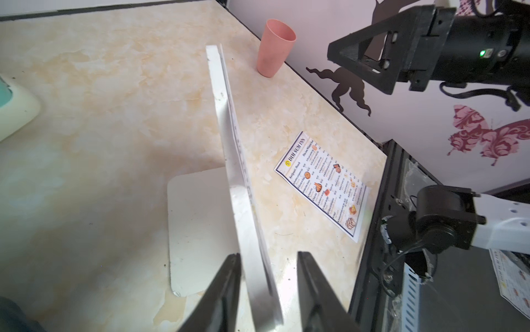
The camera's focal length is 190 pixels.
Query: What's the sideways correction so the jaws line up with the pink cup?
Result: 1.0 inches to the right
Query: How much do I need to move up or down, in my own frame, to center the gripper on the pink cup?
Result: 4.9 inches up
